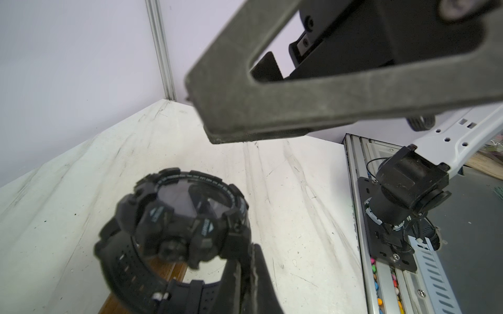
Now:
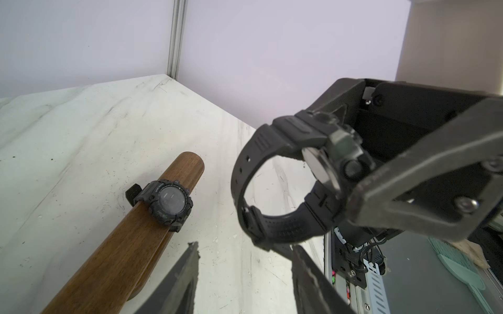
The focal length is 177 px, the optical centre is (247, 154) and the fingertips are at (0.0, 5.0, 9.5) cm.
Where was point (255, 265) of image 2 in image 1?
[278, 273]
